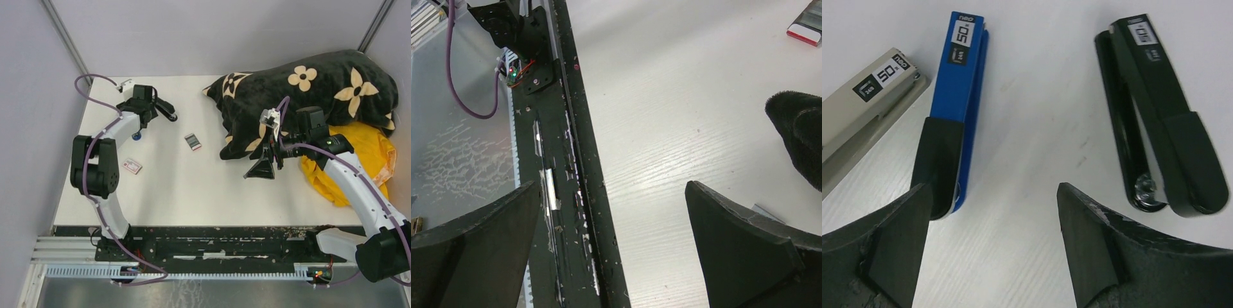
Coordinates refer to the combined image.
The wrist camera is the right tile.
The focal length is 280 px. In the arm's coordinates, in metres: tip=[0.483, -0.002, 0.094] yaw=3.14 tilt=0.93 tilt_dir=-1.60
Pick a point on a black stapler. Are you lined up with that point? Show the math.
Black stapler: pixel (1164, 122)
Spot straight below the gripper: (992, 181)
Offset right in the picture ≈ 0.109 m
Offset up in the picture ≈ 0.040 m
Picture right, in the arm's axes = (cos(yaw), sin(yaw)) = (cos(3.14), sin(3.14)) = (-1.000, 0.002)
Picture up, in the arm's axes = (-sin(yaw), cos(yaw)) = (-0.002, -1.000)
Move = offset right × picture right + offset up × picture up = 0.109 × (-1.000, 0.002) + 0.040 × (-0.002, -1.000) = (-0.109, -0.040) m
New position = tip + move = (0.483, -0.002) + (-0.109, -0.040) = (0.374, -0.042) m
Length of the move = √((-0.109)² + (-0.040)²) = 0.116 m
Lined up (within 0.02 m)? 0.116 ≥ 0.02, so no
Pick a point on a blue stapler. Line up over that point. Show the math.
Blue stapler: pixel (956, 109)
Spot straight below the gripper: (992, 181)
Offset right in the picture ≈ -0.024 m
Offset up in the picture ≈ 0.051 m
Picture right, in the arm's axes = (cos(yaw), sin(yaw)) = (cos(3.14), sin(3.14)) = (-1.000, 0.002)
Picture up, in the arm's axes = (-sin(yaw), cos(yaw)) = (-0.002, -1.000)
Move = offset right × picture right + offset up × picture up = -0.024 × (-1.000, 0.002) + 0.051 × (-0.002, -1.000) = (0.024, -0.051) m
New position = tip + move = (0.483, -0.002) + (0.024, -0.051) = (0.507, -0.053) m
Length of the move = √(0.024² + (-0.051)²) = 0.056 m
Lined up already (within 0.02 m)? 0.056 ≥ 0.02, so no
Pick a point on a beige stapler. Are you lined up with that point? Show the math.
Beige stapler: pixel (830, 144)
Spot straight below the gripper: (992, 181)
Offset right in the picture ≈ -0.104 m
Offset up in the picture ≈ 0.028 m
Picture right, in the arm's axes = (cos(yaw), sin(yaw)) = (cos(3.14), sin(3.14)) = (-1.000, 0.002)
Picture up, in the arm's axes = (-sin(yaw), cos(yaw)) = (-0.002, -1.000)
Move = offset right × picture right + offset up × picture up = -0.104 × (-1.000, 0.002) + 0.028 × (-0.002, -1.000) = (0.104, -0.028) m
New position = tip + move = (0.483, -0.002) + (0.104, -0.028) = (0.587, -0.030) m
Length of the move = √(0.104² + (-0.028)²) = 0.108 m
Lined up (within 0.02 m)? 0.108 ≥ 0.02, so no
